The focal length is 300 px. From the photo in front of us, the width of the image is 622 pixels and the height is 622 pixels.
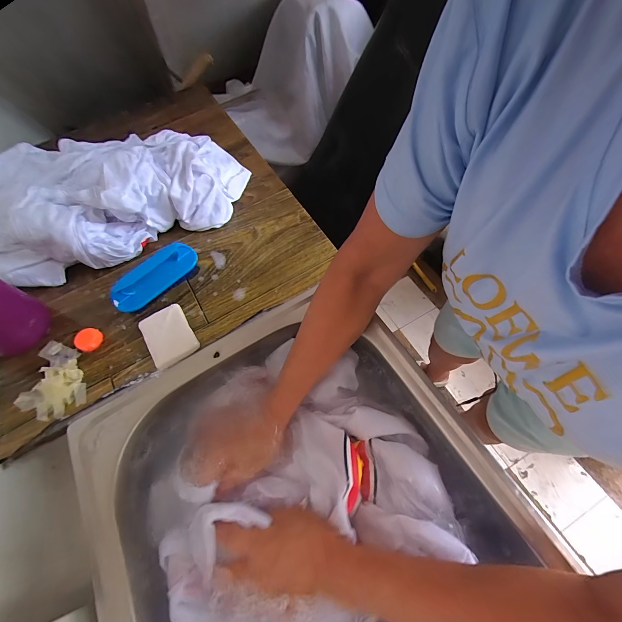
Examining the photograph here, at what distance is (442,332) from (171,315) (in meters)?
0.549

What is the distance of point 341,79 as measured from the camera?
105.0 centimetres

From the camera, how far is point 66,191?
467mm

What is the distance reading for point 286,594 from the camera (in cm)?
29.0

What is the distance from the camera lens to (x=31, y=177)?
0.536 m

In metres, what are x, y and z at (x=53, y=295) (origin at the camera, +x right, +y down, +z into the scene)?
(-0.394, -0.024, 0.467)

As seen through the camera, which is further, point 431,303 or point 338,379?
point 431,303

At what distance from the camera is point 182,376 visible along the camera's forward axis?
38.9 cm

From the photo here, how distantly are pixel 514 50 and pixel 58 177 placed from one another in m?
0.690

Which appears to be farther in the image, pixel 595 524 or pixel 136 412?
pixel 595 524

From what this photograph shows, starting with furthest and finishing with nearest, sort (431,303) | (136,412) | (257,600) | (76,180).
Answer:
(431,303) > (76,180) > (136,412) > (257,600)

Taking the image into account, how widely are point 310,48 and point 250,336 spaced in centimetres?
98.8

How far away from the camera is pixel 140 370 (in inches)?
15.62

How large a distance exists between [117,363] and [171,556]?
235mm

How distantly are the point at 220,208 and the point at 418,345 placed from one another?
981mm

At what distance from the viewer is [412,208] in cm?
24.6

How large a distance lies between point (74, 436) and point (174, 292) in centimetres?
21.2

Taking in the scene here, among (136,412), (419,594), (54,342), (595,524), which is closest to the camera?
(419,594)

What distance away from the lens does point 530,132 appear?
15.3 cm

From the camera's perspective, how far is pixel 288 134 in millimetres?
1038

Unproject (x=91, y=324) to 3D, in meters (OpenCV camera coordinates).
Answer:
(-0.319, 0.019, 0.442)

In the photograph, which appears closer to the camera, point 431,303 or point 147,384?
point 147,384

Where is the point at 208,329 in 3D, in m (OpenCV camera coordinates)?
(-0.141, 0.025, 0.419)
